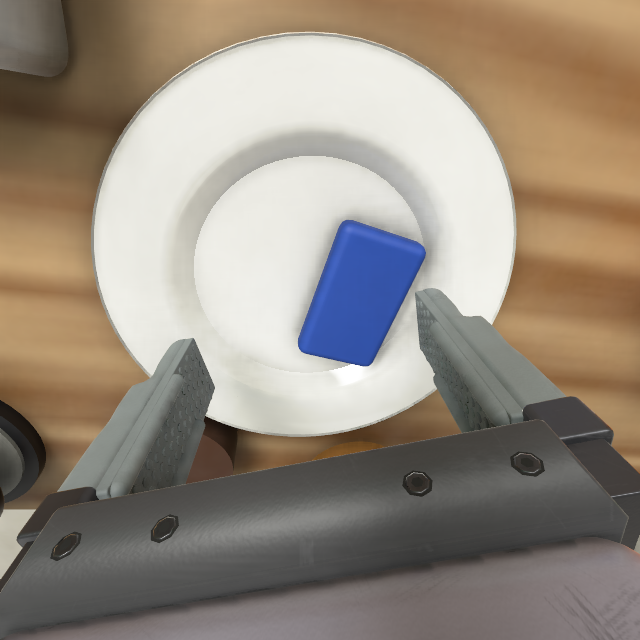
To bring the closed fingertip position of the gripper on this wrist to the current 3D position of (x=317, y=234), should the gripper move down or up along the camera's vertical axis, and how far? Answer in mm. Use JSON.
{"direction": "up", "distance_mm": 52}

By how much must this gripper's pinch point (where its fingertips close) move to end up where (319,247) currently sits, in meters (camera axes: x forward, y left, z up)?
(0.020, -0.004, 0.046)

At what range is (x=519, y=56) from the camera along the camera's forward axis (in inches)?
5.76

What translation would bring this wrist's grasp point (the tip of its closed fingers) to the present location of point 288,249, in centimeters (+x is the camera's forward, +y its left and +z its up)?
(1.9, 1.1, 4.5)

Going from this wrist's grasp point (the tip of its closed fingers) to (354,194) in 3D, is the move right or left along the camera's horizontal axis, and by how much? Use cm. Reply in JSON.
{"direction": "right", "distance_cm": 2.1}

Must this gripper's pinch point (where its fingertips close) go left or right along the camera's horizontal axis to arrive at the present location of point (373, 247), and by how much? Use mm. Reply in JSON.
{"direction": "right", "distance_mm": 29}

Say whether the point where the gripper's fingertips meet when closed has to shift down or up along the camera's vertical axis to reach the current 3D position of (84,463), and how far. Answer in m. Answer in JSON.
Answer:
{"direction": "down", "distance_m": 0.028}

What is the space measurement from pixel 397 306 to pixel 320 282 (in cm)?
4.2

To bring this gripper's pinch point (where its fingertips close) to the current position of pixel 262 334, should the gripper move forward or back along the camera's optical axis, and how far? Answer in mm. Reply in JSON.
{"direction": "forward", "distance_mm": 42}

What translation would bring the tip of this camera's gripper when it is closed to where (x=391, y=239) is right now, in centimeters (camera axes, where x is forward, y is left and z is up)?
(0.9, -3.8, 4.7)

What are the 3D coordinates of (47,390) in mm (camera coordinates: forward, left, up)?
(206, 161, -42)

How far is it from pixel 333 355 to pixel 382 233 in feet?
0.228

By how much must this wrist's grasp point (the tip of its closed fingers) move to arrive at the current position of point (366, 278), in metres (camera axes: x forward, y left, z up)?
(0.016, -0.027, 0.030)

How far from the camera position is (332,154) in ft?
0.498

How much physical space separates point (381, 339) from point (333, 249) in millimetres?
57

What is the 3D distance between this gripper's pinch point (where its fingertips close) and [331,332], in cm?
3.1

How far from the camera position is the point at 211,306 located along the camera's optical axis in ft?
0.602

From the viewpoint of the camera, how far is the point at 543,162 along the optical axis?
0.169m

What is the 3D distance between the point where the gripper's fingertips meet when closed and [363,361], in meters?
0.052

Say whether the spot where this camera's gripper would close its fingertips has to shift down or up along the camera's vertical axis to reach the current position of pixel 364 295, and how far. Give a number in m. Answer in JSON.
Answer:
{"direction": "up", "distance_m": 0.022}
